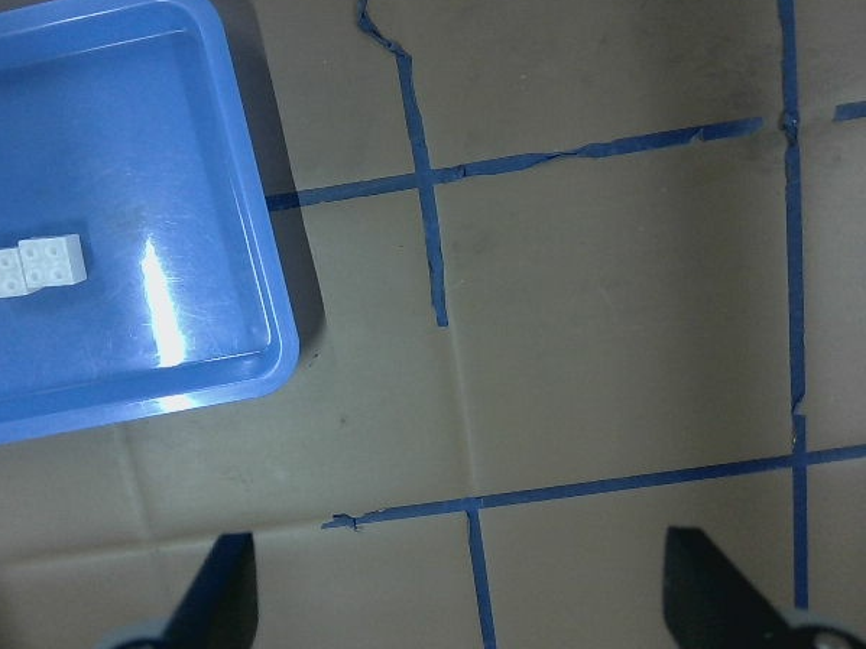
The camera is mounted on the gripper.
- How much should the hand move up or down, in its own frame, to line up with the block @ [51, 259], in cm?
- It's 6.0 cm up.
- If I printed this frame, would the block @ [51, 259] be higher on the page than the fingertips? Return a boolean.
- True.
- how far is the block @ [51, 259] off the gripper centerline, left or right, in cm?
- 24.6 cm left, approximately.
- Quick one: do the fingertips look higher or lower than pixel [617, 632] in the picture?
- The fingertips are higher in the picture.
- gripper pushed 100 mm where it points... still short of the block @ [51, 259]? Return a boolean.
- True
